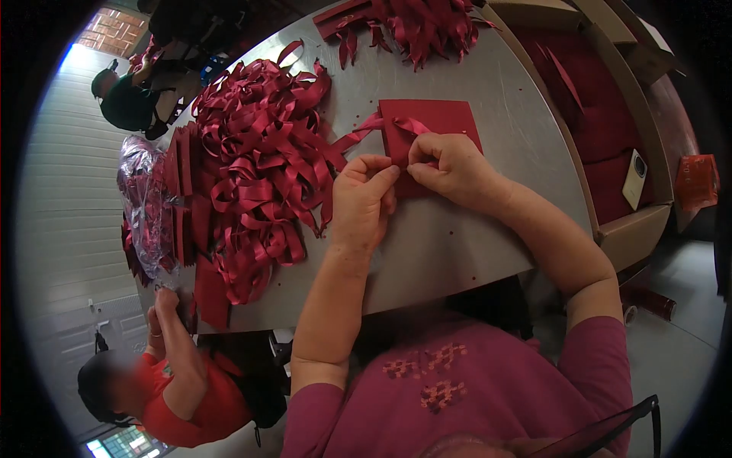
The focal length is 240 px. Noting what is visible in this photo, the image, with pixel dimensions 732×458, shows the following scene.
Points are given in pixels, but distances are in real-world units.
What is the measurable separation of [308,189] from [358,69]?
240 mm

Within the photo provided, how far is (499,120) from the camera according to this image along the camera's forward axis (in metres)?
0.29

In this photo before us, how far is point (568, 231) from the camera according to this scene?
0.21 m

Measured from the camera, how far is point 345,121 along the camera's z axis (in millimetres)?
353

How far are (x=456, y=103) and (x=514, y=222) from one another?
0.643 ft

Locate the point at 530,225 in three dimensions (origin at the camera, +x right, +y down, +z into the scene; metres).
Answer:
(0.173, -0.019, 0.220)

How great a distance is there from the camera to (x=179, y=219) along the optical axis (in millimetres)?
407

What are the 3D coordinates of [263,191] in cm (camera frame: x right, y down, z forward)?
(-17.9, -8.1, 33.9)

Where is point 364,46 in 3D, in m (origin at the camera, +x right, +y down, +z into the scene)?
(-0.020, -0.373, 0.330)

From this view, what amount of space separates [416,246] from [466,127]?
0.20 metres

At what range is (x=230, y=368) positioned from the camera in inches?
23.35

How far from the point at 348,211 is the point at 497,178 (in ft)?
0.55

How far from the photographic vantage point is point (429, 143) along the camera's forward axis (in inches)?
9.05

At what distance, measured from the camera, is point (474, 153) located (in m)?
0.21

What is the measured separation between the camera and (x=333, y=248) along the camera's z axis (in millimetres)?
274

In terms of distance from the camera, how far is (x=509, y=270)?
0.996ft

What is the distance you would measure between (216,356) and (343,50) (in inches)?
36.02
